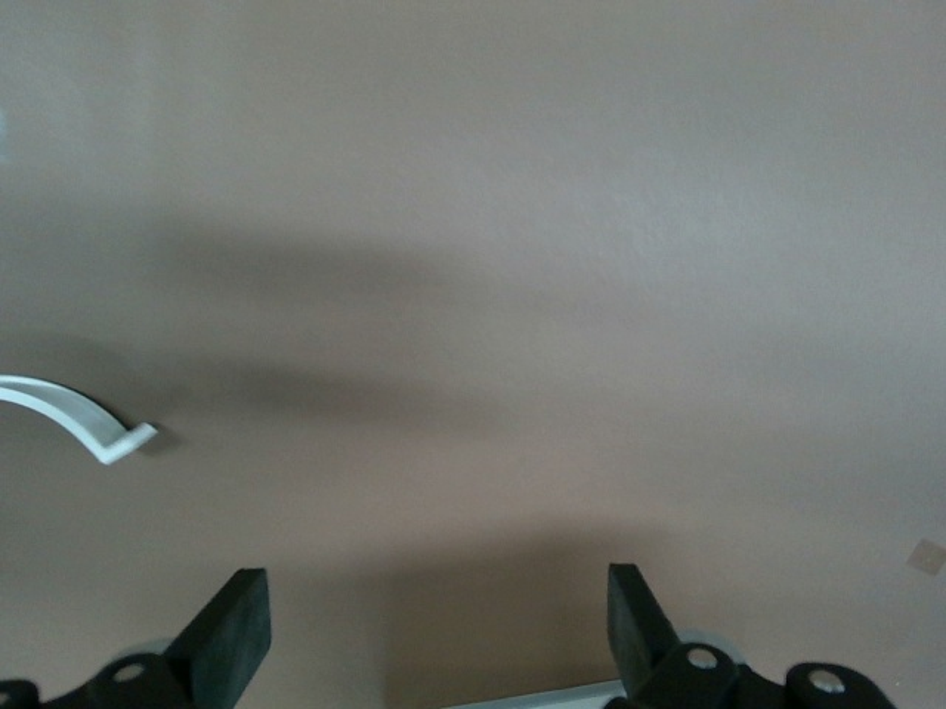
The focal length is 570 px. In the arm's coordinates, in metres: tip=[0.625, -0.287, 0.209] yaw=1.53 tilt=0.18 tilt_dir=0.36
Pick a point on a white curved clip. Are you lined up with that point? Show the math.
White curved clip: at (99, 432)
Going straight down, the gripper lands at: (437, 373)
Gap right in the picture: about -0.209 m
Gap up in the picture: about -0.024 m
Picture right, in the arm's axes = (cos(yaw), sin(yaw)) = (cos(1.53), sin(1.53)) = (0.041, 0.999)
Picture up, in the arm's axes = (-sin(yaw), cos(yaw)) = (-0.999, 0.041)
Move = gap right * picture right + gap up * picture up = -0.209 * (0.041, 0.999) + (-0.024) * (-0.999, 0.041) = (0.015, -0.210) m
New position = tip + move = (0.625, -0.287) + (0.015, -0.210) = (0.640, -0.497) m
Distance to move = sqrt(0.015^2 + (-0.210)^2) = 0.211 m
Lined up (within 0.02 m)? 0.211 >= 0.02, so no
